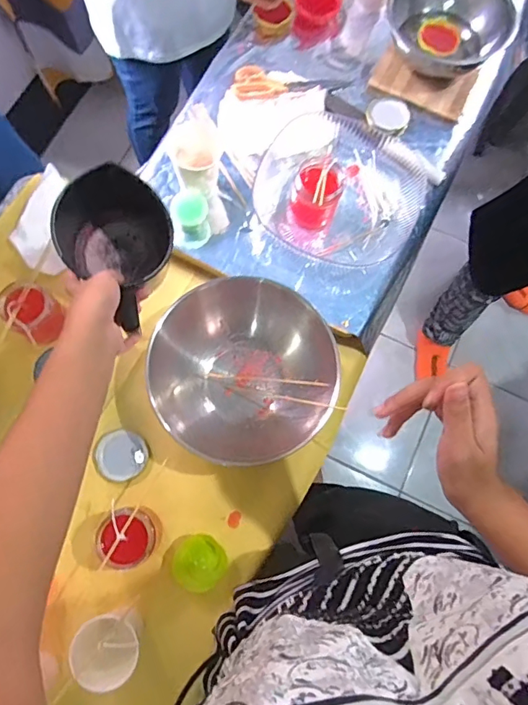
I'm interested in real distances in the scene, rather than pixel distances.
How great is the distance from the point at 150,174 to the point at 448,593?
0.697 meters

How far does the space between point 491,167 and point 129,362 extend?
146.6 cm

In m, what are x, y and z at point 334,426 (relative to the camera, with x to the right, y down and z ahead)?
(0.099, 0.103, 0.682)

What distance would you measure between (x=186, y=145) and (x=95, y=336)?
409 mm

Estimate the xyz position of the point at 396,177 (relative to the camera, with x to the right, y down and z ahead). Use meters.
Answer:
(0.203, -0.268, 0.742)

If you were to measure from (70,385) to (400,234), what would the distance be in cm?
53.5

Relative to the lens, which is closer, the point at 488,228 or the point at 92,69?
the point at 488,228

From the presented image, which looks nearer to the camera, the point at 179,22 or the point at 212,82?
the point at 212,82

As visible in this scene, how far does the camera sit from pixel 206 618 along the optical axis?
628mm

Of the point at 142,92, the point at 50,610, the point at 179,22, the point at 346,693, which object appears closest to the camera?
the point at 346,693

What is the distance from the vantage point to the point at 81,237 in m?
0.597

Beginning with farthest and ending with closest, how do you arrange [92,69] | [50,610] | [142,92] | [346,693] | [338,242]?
[92,69] → [142,92] → [338,242] → [50,610] → [346,693]

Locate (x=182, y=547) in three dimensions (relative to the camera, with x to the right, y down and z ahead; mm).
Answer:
(-107, 256, 635)

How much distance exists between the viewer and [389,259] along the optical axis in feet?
2.372

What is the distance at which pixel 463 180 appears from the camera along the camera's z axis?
1693 mm

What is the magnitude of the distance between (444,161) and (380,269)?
0.719ft

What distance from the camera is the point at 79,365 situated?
395 millimetres

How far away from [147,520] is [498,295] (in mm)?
968

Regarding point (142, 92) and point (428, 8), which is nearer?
point (428, 8)

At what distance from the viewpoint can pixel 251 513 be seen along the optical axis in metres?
0.660

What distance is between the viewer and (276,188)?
2.358 ft

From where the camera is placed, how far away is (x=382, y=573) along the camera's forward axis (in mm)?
339

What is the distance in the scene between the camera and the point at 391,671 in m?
0.237
